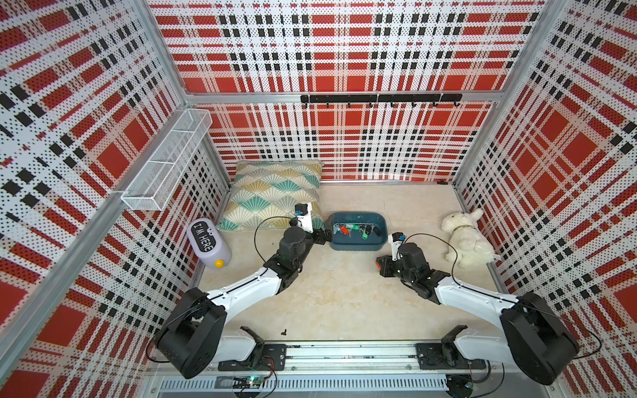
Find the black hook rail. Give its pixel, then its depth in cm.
(435, 98), 93.4 cm
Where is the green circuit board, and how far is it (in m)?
(238, 382), 0.734 m
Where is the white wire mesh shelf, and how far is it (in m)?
(151, 186), 0.703 m
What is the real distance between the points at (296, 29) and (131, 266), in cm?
85.7
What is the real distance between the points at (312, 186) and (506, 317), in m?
0.81
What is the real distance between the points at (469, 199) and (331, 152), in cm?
71.4
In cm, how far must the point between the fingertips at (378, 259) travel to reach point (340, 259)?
15.9
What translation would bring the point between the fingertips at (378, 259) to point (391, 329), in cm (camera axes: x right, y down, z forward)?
2.8, 21.1, -8.7
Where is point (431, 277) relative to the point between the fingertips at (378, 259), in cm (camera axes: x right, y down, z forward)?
9.8, -0.4, -23.6
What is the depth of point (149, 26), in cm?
72.9
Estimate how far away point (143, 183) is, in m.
0.69
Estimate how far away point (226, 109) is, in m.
0.97
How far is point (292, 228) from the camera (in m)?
0.65
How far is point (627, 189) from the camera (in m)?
0.55
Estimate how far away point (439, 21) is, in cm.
74.8
